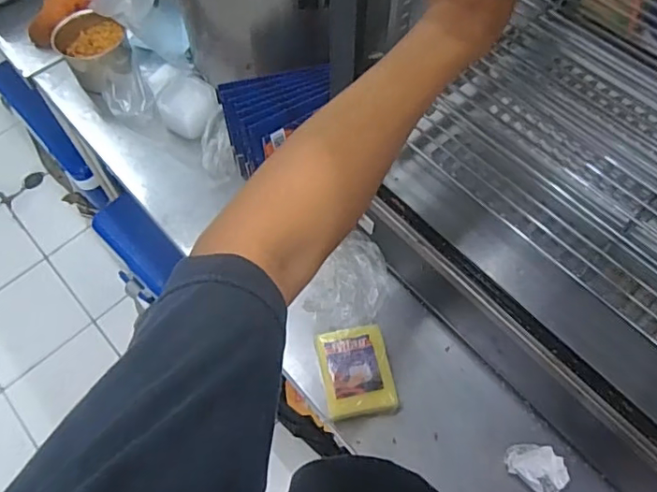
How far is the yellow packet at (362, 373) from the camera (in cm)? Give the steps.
Edges: (349, 328), (366, 417)
Actual size ~ 11.2 cm
Apparent size = sqrt((366 - 349)**2 + (417 - 328)**2) = 91 px
Focal length ~ 540 px
Depth = focal length * actual size / apparent size = 540 * 11.2 / 91 = 66.5 cm
